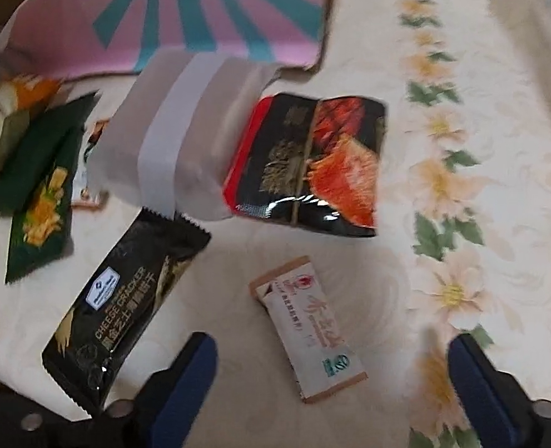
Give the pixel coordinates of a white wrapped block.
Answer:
(174,136)

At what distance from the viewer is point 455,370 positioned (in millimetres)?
92

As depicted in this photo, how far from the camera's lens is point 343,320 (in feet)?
0.43

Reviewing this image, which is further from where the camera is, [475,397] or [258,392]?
[258,392]

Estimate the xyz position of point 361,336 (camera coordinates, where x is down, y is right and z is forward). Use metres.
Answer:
(0.045, 0.033, 0.128)

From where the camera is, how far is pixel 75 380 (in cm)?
11.7

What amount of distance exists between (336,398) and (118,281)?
0.10 metres

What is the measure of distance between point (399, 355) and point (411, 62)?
18.8cm

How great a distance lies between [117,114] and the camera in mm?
155

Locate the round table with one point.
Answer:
[524,202]

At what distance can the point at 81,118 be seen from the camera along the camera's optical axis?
191 millimetres

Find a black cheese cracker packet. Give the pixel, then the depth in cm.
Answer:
[124, 297], 13.3 cm

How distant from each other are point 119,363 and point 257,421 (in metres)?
0.06

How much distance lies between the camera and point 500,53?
0.21 metres

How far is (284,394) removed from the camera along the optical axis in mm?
120

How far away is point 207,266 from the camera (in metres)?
0.15

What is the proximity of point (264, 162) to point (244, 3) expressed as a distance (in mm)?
93

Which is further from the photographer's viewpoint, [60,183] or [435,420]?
[60,183]

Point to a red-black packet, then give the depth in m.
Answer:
(313, 158), 0.151 m

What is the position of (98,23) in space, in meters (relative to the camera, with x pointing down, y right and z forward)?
(-0.128, -0.118, 0.169)

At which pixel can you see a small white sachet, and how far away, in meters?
(310, 328), 0.128 meters

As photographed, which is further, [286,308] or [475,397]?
[286,308]
